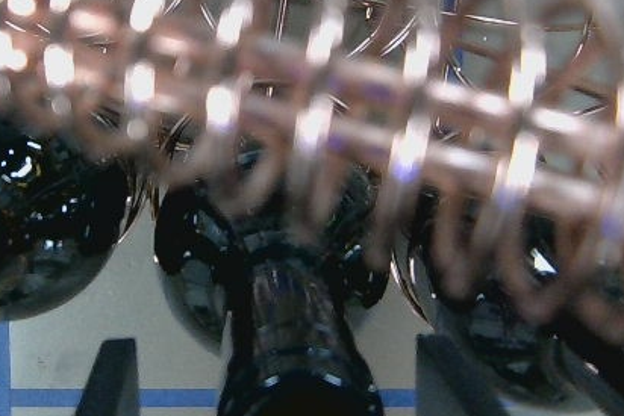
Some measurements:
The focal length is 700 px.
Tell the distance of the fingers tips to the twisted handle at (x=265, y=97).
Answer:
0.127 meters, roughly.
